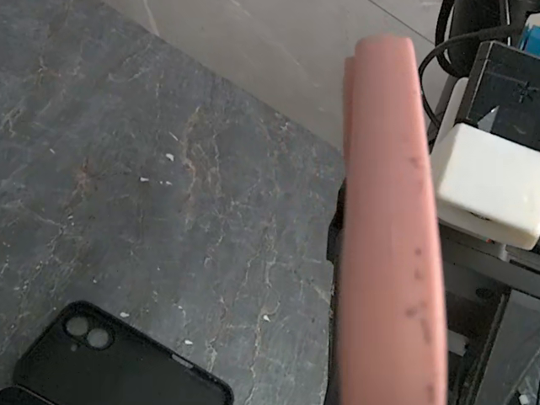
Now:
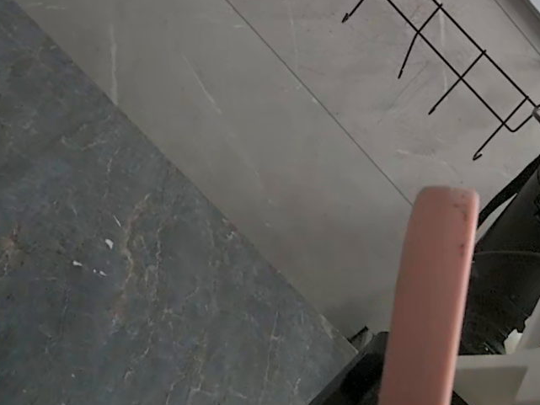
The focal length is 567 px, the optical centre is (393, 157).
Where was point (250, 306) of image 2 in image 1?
[313, 185]
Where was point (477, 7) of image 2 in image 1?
out of view
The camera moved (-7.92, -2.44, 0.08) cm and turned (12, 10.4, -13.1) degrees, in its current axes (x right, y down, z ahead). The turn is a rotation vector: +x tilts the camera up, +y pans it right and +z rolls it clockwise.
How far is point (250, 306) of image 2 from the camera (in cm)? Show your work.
Same point in image 1: (313, 185)
Lens distortion: small, but non-square pixels can throw off triangulation
Estimated depth: about 66.2 cm
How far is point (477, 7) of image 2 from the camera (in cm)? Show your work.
Same point in image 1: out of view, so can't triangulate
Estimated depth: about 69.3 cm
